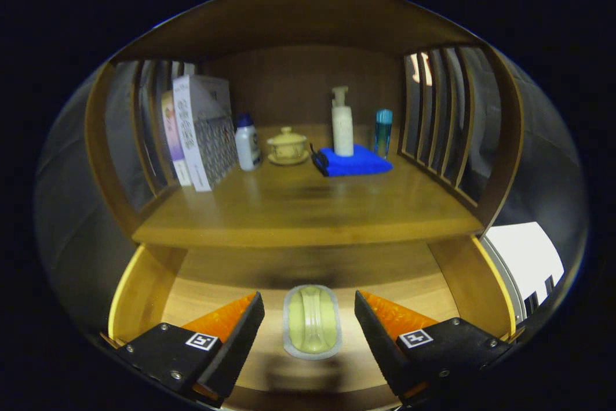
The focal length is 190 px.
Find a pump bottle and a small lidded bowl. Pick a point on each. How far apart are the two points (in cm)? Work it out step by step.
Pump bottle: at (342, 123), depth ~ 34.4 cm
Small lidded bowl: at (287, 145), depth ~ 33.5 cm
Gap across the image ~ 12.8 cm
Depth gap = 34.4 - 33.5 = 0.9 cm
Straight-line distance = sqrt(gap across the image**2 + depth gap**2) = sqrt(12.8**2 + 0.9**2) = 12.8 cm
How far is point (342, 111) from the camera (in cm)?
32.8
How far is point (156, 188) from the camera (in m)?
0.263
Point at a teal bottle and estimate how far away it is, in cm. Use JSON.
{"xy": [383, 132], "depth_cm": 34.4}
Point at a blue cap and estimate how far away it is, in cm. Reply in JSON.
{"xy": [244, 120], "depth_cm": 29.6}
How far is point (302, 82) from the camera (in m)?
0.343
